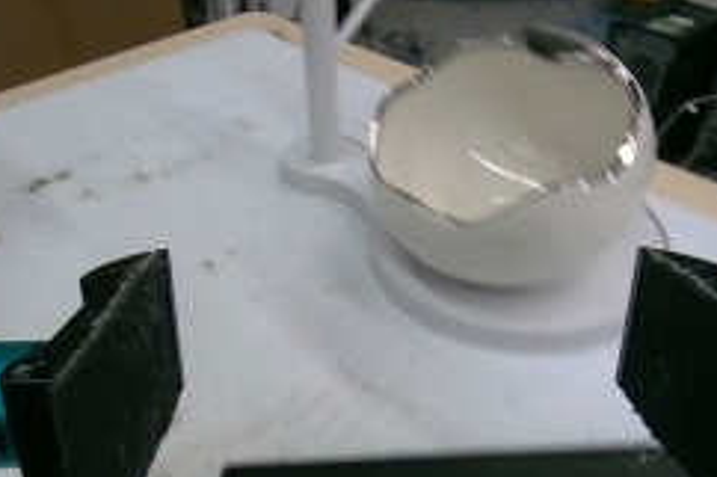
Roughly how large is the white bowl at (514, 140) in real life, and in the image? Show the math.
Actual size ≈ 12.5 cm
Edge pixels: (394, 235), (638, 89)
Size in pixels = √((638 − 394)² + (235 − 89)²) = 284 px
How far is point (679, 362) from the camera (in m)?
0.097
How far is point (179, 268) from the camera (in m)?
0.377
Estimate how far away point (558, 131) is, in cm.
33.8
